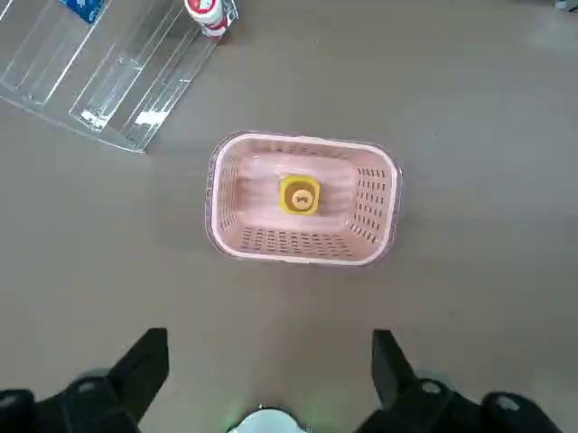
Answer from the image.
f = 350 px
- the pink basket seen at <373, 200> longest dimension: 301 millimeters
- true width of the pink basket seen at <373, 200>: 199 millimeters
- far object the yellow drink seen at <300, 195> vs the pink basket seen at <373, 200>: the pink basket
